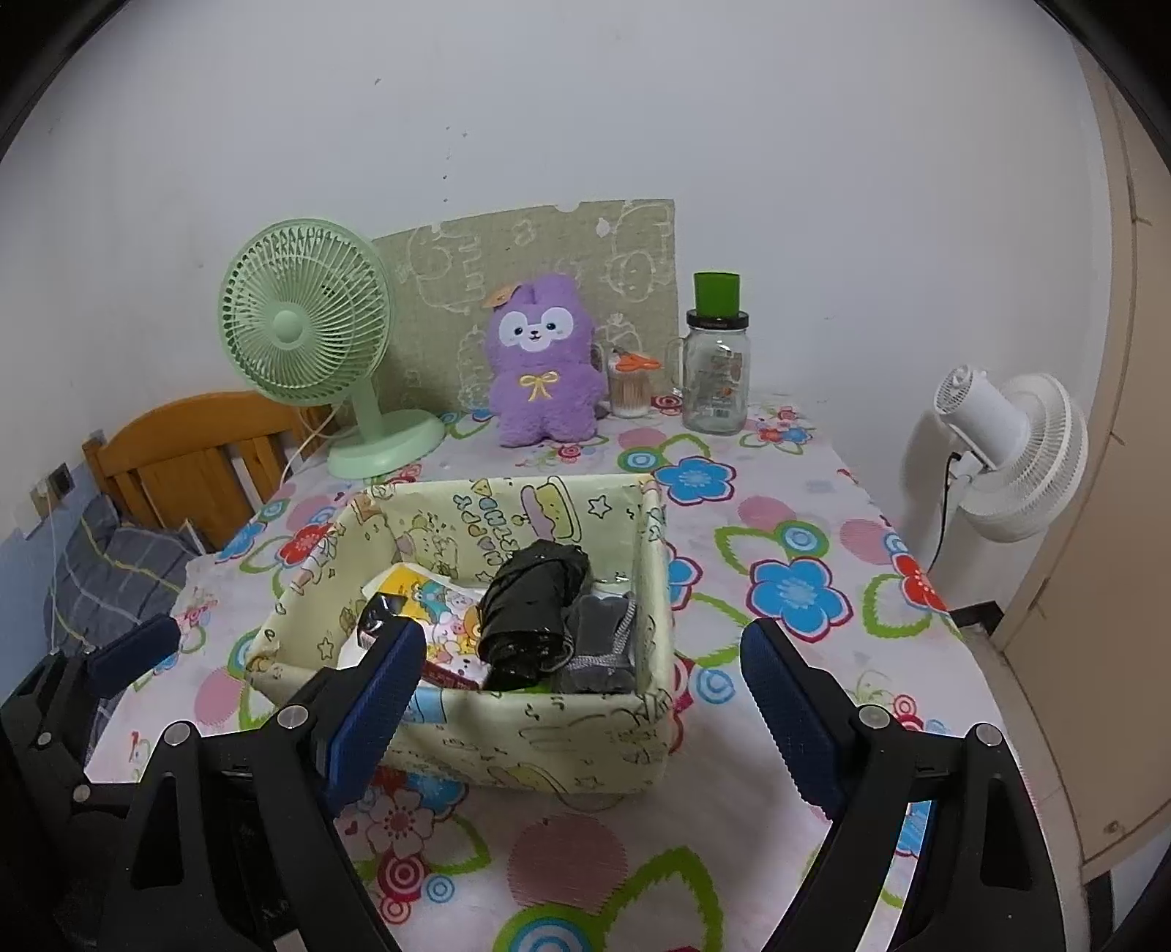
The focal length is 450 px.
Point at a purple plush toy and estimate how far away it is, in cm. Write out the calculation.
Pixel: (547, 388)
Edges: (489, 363), (590, 356)
Span in the image = √((590 − 489)² + (363 − 356)²) = 101 px
Physical span ≈ 12.2 cm
Depth = focal length × physical span ÷ span in the image = 450 × 12.2 ÷ 101 = 54.4 cm
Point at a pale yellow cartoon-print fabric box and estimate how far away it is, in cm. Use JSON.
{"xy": [539, 742], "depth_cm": 15.3}
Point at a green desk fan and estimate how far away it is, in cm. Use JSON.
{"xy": [307, 312], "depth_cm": 35.8}
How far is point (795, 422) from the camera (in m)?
0.523
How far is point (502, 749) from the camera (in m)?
0.162
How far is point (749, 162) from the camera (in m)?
0.438
